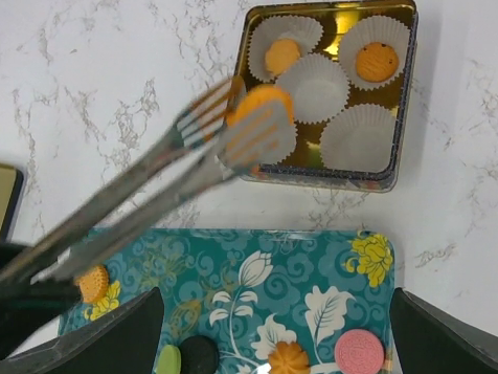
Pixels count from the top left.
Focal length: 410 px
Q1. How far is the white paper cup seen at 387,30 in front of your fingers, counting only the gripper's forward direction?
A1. 33.2 centimeters

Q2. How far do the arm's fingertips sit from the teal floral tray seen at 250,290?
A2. 27.3 centimeters

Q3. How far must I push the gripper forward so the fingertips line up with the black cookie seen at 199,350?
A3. 10.6 centimeters

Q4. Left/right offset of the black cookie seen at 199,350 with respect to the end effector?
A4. left by 7.8 centimeters

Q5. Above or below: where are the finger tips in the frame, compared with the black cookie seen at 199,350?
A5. above

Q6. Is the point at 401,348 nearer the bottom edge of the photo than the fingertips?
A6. yes

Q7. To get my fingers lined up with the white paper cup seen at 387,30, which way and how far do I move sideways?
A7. right by 10.9 centimeters

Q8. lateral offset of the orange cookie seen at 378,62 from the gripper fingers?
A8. right by 10.2 centimeters

